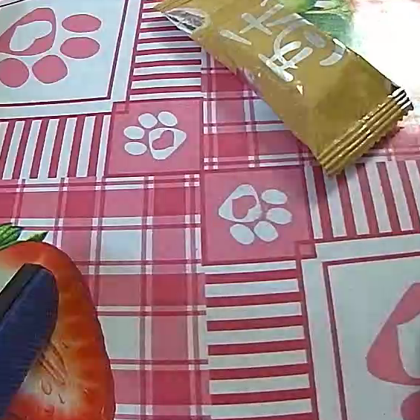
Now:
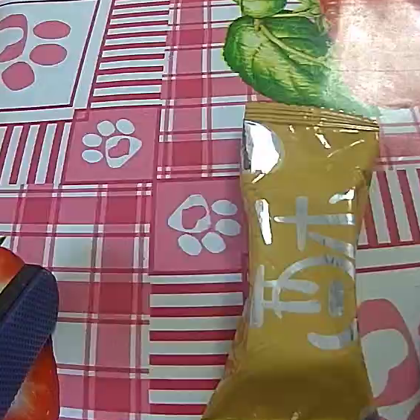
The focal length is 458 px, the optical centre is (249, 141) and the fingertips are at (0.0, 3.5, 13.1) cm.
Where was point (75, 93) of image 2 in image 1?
[112, 86]
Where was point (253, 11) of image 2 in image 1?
[284, 7]
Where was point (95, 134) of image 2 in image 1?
[137, 127]
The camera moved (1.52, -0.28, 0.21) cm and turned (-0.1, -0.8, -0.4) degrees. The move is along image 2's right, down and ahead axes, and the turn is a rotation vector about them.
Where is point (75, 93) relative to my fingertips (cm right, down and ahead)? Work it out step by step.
Match in image 1: (112, 86)
Lens distortion: too large to triangulate
Depth by eye ≈ 14.8 cm
Right of the camera ≈ -5.9 cm
Down from the camera ≈ -1.6 cm
From the fingertips = (right, down, depth) - fingertips = (-5.9, -1.6, 14.8) - (0.0, 3.5, 13.1) = (-5.9, -5.1, 1.7) cm
Is that point where the fingertips would close? no
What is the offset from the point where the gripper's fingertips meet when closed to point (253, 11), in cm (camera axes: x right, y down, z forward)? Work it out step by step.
Match in image 1: (284, 7)
Lens distortion: small
Without the rotation = (284, 7) rotated by (0.1, 0.8, 0.4) degrees = (291, 6)
Shift in x = 291 - 253 = 38 px
Pixels from centre = 291 - 249 = 42 px
Depth = (focal length * move right - pixels from centre * move ahead) / shift = (458 * 1.52 - 42 * 0.21) / 38 = (696.16 - 8.82) / 38 = 687.34 / 38 = 18.1 cm
Right of the camera ≈ 0.2 cm
Down from the camera ≈ -5.3 cm
From the fingertips = (right, down, depth) - fingertips = (0.2, -5.3, 18.1) - (0.0, 3.5, 13.1) = (0.2, -8.8, 5.0) cm
Is that point where the fingertips would close? no
